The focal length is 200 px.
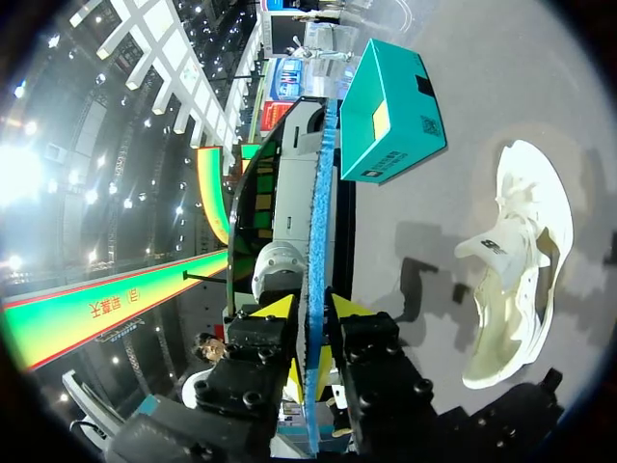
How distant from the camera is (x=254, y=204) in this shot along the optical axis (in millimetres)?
2584

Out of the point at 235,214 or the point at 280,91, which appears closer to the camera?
the point at 235,214

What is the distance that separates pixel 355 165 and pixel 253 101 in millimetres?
7586

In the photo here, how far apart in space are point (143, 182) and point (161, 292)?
321.1cm

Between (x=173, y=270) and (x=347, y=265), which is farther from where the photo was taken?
(x=173, y=270)

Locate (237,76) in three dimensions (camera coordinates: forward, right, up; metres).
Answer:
(5.792, -2.784, 5.389)

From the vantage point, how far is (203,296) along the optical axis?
5760 millimetres

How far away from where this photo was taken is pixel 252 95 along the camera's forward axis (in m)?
6.312

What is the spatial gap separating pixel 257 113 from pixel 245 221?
538.2 centimetres

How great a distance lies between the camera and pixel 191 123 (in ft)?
17.174

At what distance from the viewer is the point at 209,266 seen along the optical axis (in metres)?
6.165

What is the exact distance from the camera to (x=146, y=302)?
12.931 feet

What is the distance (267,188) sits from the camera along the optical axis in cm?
261.6

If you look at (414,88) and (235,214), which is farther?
(235,214)

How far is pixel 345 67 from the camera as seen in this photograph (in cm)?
355.1

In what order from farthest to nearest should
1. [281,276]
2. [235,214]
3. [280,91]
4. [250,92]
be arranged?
[250,92] > [280,91] > [235,214] > [281,276]

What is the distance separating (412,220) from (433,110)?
0.275 m

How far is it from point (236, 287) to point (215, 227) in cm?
432.6

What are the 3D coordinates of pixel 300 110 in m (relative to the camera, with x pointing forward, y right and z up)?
(2.652, -0.181, 1.620)

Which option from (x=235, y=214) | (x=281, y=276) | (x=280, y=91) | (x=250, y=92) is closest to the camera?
(x=281, y=276)

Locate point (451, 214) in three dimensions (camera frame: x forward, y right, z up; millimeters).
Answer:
(331, 269, 15)

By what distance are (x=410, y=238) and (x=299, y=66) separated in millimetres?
7488

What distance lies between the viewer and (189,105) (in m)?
4.669
